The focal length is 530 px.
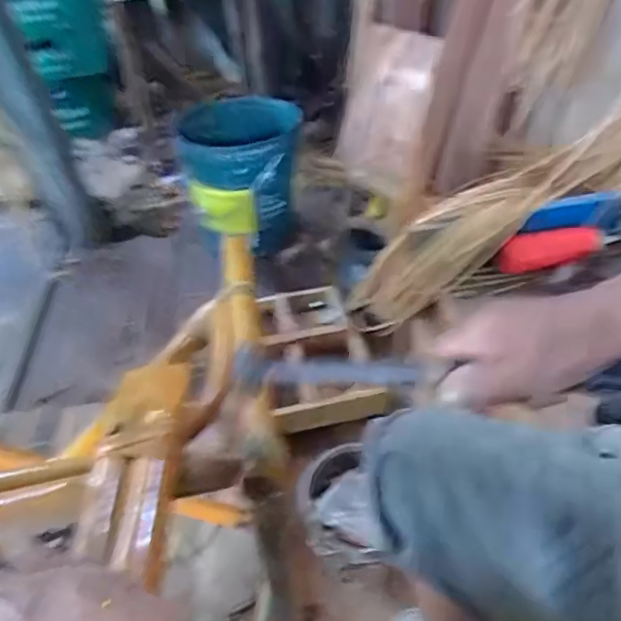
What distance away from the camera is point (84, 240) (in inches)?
54.64

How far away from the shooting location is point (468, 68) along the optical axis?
128.7 centimetres

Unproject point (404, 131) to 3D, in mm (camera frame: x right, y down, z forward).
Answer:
(326, -618, 1847)

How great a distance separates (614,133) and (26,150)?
4.100ft

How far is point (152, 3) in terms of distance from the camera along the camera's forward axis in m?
2.076

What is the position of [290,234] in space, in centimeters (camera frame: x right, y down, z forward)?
(-5.2, -20.0, 140.8)

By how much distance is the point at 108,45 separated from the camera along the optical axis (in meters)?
2.135

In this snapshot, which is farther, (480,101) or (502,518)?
(480,101)

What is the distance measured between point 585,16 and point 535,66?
0.138m

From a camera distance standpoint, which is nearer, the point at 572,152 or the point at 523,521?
the point at 523,521

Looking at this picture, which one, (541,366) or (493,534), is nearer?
(541,366)

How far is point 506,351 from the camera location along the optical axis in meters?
0.329

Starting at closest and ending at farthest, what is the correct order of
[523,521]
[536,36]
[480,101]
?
[523,521]
[536,36]
[480,101]

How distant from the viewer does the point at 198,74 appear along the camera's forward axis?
2.479 metres

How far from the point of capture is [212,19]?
2.271m

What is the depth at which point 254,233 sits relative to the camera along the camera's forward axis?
4.418 feet

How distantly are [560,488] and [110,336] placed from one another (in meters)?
1.038

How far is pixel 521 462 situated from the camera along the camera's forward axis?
0.421 meters

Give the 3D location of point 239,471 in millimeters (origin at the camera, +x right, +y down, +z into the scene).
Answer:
(-48, 110, 363)

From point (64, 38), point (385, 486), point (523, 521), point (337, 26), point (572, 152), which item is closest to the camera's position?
point (523, 521)

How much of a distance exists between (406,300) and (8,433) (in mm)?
803

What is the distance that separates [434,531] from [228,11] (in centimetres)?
236.2

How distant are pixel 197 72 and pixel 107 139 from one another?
1.725ft
